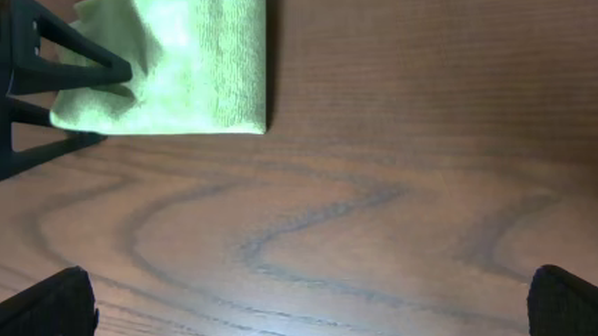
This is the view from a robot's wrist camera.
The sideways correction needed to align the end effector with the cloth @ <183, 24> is 8.1 cm left.
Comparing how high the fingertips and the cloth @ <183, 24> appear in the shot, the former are lower.
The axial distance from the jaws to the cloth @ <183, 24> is 22.8 cm.
